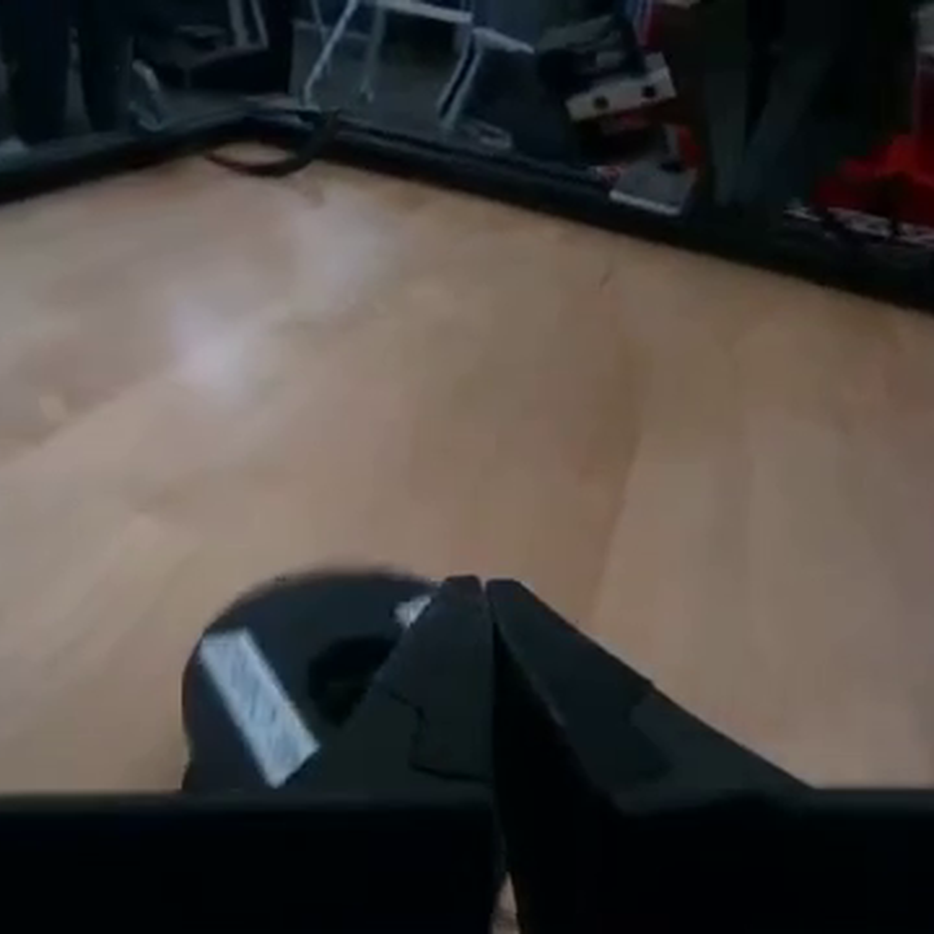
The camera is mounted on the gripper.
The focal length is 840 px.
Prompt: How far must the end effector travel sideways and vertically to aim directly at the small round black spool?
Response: 3.3 cm to the left, then 2.9 cm down

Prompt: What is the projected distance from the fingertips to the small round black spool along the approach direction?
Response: 3.9 cm

